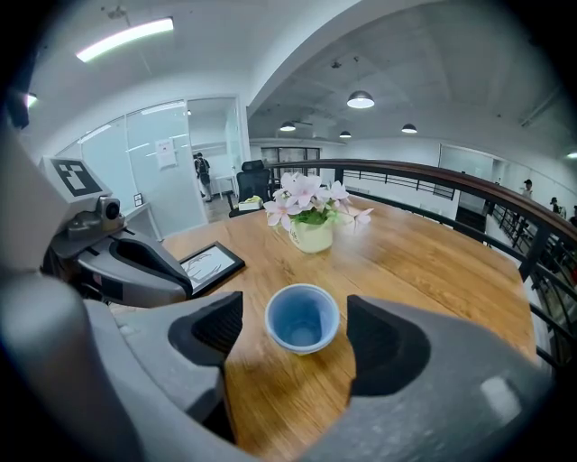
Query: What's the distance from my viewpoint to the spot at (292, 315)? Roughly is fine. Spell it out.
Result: One hundred sixty-five millimetres
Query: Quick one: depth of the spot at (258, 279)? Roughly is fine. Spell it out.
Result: Two hundred seventy-four millimetres
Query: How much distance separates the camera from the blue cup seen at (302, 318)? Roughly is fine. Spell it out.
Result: One hundred seventy-one millimetres
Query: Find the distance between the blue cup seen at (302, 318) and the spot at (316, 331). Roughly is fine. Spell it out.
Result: Twenty-seven millimetres
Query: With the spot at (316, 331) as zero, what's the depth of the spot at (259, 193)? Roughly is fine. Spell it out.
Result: One thousand eight hundred thirty-seven millimetres
